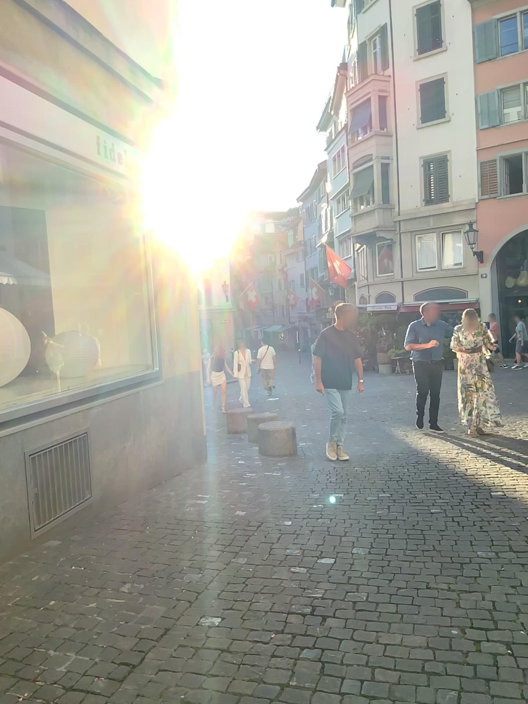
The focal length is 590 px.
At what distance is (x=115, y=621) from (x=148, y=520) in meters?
1.59

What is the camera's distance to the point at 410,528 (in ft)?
13.6

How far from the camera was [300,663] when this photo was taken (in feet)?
8.13

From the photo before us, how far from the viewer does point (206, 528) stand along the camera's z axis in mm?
4297

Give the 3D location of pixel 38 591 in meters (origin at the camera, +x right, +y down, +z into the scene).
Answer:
(-1.23, 1.35, 3.20)

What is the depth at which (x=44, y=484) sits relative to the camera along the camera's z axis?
4.08 meters

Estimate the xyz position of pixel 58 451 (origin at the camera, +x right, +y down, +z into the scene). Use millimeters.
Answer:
(-1488, 774, 4250)

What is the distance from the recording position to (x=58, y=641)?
106 inches

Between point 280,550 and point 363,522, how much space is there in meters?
0.82

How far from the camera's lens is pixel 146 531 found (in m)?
4.21

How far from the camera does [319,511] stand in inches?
184

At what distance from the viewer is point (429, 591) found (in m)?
3.11

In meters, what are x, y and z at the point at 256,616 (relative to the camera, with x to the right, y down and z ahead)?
(-0.04, 1.35, 2.91)

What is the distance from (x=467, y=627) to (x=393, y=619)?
339 mm

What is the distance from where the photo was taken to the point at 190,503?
492 centimetres
